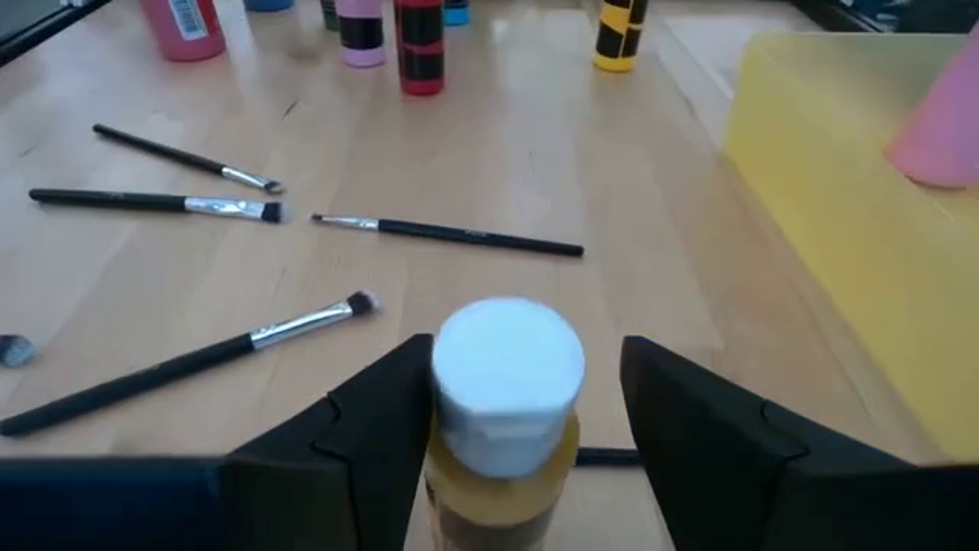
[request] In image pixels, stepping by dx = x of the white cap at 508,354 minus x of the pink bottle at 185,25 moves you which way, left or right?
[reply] right
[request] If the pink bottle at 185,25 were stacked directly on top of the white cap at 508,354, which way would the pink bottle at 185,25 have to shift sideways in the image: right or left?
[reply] right
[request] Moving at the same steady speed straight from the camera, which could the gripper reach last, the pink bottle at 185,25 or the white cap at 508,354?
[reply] the pink bottle
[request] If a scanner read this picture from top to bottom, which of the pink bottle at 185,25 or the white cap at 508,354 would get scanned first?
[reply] the pink bottle
